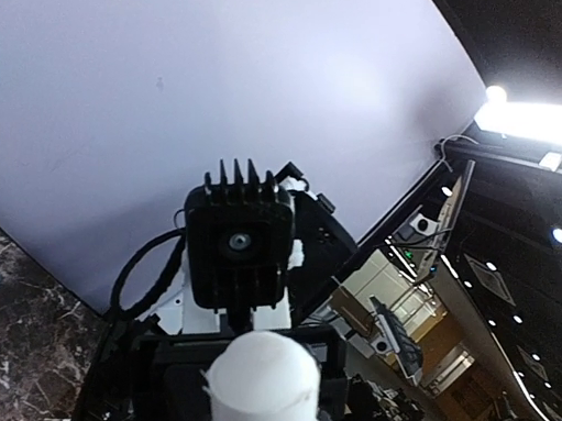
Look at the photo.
<question>Depth-wise, the point at [516, 217] or the point at [3, 389]: which comes first? Tell me briefly.</question>
<answer>That would be the point at [3, 389].</answer>
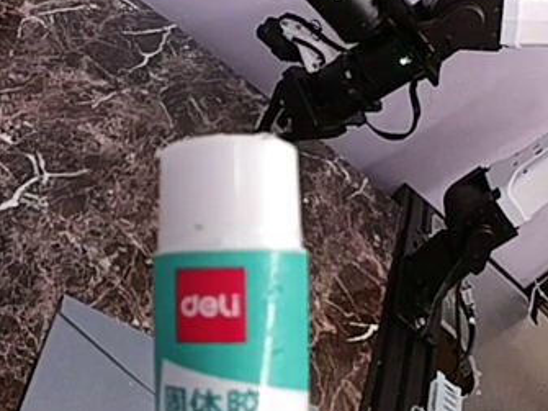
<question>Depth-wise, the point at [427, 161] or the point at [313, 325]: which comes first? Tell me briefly.</question>
<answer>That would be the point at [313, 325].</answer>
